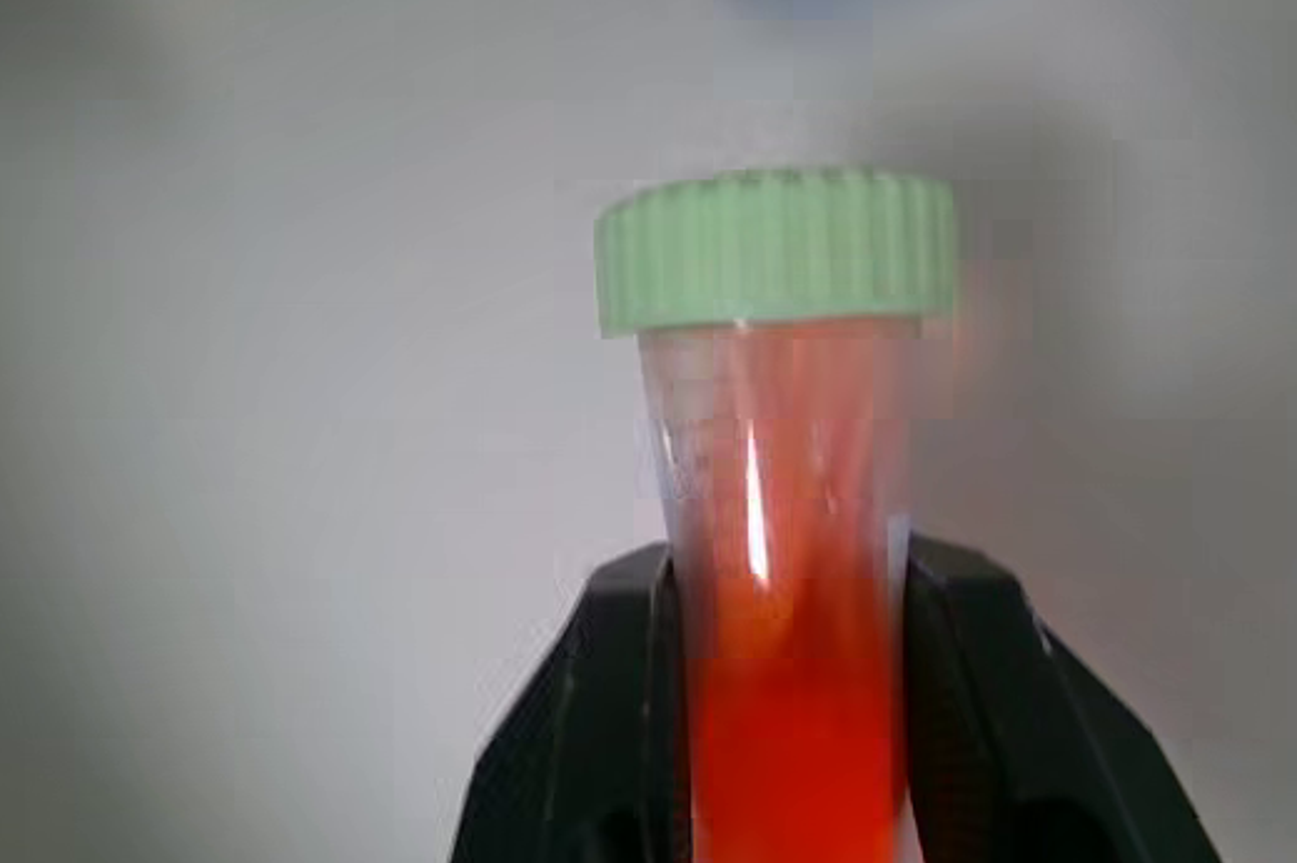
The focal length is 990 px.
approx. length of the green screw cap (meters) ... 0.03
the green screw cap depth (meters) ... 0.08
